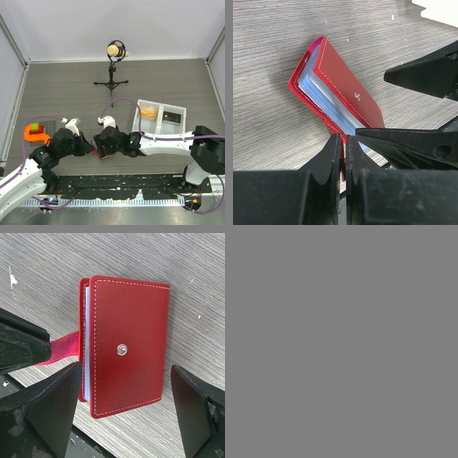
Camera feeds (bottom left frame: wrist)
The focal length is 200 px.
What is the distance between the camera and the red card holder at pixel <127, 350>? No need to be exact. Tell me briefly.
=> About 157 millimeters from the camera.
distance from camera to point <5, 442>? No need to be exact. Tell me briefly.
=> Roughly 63 millimeters from the viewpoint.
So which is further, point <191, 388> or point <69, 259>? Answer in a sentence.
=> Point <69, 259> is the more distant one.
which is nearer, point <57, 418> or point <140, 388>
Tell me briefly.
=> Point <57, 418>, I think.
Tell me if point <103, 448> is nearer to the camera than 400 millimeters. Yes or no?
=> Yes
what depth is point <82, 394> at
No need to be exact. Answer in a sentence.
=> It's 162 millimeters away.
